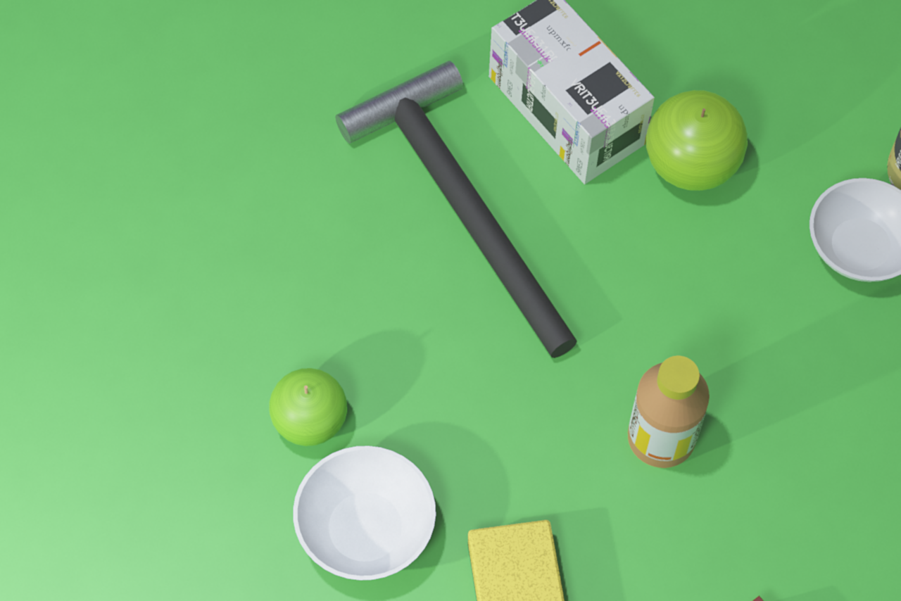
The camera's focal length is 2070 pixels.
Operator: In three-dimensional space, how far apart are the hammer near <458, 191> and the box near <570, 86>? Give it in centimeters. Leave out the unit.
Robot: 13
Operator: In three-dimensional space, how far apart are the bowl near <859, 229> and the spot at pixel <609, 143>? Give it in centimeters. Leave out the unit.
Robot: 22
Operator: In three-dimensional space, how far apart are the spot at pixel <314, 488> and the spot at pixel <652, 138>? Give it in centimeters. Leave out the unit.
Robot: 40
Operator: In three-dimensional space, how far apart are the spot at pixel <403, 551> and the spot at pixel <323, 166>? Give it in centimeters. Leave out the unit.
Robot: 35
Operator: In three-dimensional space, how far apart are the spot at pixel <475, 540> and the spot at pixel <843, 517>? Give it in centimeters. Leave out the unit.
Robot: 29
